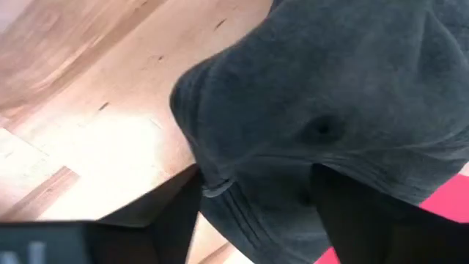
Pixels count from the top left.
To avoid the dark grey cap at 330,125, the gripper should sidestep left.
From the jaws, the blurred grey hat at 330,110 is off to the right as seen in the photo.
